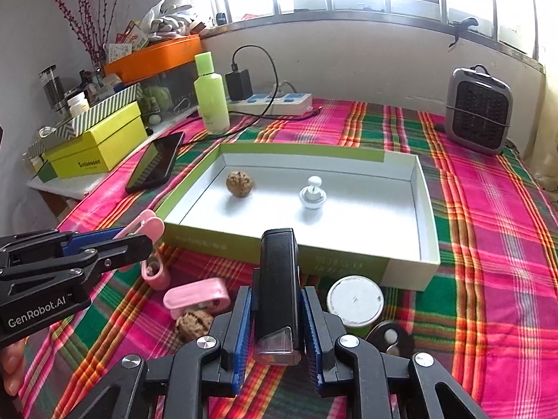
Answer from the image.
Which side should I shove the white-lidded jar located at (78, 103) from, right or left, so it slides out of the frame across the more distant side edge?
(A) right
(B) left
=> B
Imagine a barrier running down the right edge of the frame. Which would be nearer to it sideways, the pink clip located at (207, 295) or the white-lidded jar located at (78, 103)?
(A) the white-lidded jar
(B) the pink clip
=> B
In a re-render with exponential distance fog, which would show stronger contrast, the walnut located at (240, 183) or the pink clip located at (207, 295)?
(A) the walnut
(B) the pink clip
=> B
